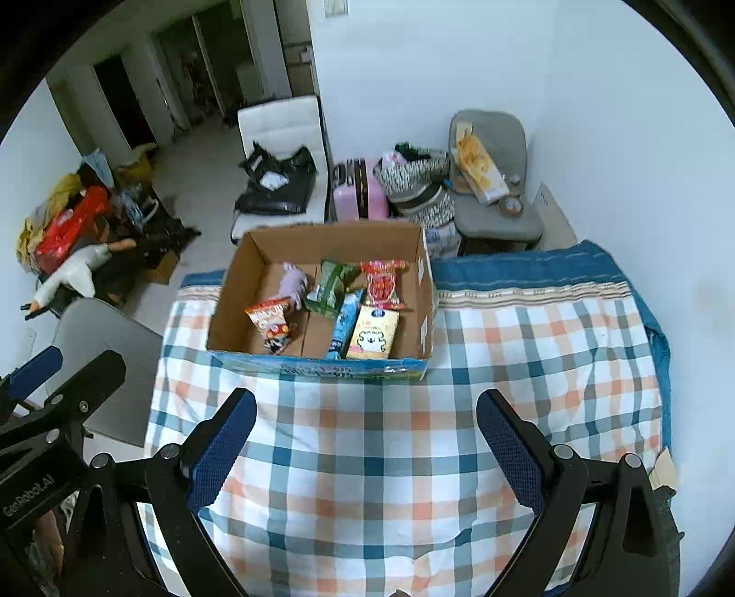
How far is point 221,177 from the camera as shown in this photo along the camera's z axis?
6.874 feet

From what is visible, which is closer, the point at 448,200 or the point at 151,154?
the point at 448,200

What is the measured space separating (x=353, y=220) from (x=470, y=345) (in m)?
0.882

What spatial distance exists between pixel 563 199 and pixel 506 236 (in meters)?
0.299

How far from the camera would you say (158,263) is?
4.788 ft

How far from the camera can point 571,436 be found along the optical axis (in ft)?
1.192

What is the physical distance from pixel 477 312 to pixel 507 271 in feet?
0.421

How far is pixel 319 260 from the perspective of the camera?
55.5 cm

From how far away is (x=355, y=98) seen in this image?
94.6cm

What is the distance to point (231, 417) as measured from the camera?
88mm

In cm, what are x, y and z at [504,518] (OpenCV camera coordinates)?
(21.5, 31.9, 31.0)

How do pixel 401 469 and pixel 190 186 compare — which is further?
pixel 190 186

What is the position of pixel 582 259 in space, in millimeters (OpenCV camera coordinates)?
(505, -120, 509)

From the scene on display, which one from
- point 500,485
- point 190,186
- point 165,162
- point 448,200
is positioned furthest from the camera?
point 165,162

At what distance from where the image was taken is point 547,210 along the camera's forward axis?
3.132ft

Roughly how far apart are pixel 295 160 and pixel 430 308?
1067 millimetres

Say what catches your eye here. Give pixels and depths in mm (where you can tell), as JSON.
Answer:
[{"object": "cardboard box", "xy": [425, 294]}, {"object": "blue tube pack", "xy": [346, 328], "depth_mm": 464}, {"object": "green bag", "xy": [333, 287], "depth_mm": 483}, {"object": "orange snack bag", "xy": [271, 319], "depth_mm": 437}, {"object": "lilac soft toy", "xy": [294, 282], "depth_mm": 497}, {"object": "red pack", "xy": [384, 282], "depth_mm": 495}]

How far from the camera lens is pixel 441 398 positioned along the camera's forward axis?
0.418 metres
